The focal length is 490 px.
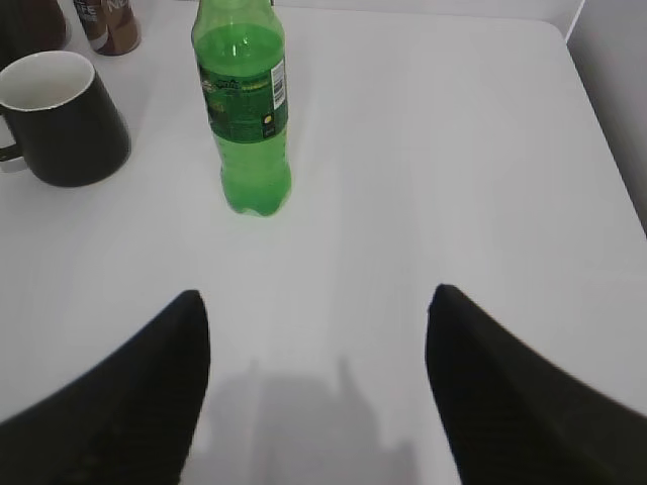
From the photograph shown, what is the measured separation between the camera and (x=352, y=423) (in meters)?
0.321

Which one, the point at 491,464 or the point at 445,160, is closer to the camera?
the point at 491,464

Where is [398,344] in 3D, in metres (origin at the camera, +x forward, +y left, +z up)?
(0.354, -0.052, -0.085)

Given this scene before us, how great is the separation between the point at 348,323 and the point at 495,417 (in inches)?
11.18

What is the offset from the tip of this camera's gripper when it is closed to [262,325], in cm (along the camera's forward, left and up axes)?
(23.9, 4.5, -4.9)

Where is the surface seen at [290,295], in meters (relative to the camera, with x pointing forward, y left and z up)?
(0.375, 0.027, -0.054)

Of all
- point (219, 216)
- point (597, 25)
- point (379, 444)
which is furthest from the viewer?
point (597, 25)

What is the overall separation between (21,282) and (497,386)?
39.3cm

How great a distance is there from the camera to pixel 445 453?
31.2cm

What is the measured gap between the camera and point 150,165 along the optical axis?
451 mm

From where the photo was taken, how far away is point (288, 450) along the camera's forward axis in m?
0.311

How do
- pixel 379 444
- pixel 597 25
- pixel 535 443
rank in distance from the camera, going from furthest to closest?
pixel 597 25 > pixel 379 444 > pixel 535 443

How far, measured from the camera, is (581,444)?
0.061 metres

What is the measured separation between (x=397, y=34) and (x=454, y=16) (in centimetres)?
8.1

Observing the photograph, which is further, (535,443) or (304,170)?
(304,170)

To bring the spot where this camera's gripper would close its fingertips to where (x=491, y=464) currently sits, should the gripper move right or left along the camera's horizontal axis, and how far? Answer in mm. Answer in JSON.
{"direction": "right", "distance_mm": 29}

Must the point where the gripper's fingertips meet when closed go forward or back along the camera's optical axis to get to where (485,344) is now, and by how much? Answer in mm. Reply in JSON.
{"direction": "back", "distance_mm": 31}

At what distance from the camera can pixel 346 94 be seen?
514mm

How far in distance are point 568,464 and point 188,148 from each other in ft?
1.465

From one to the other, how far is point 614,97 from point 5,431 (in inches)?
23.27

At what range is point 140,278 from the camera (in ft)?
1.254

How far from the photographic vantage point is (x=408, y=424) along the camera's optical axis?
12.66 inches

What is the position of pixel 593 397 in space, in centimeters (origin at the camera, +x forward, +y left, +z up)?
(7.4, -4.0, -2.6)

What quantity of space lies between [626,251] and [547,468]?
403 millimetres

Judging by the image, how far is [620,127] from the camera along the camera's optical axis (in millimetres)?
508

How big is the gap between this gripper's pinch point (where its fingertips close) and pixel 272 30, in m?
0.223

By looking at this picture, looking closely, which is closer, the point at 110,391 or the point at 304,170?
the point at 110,391
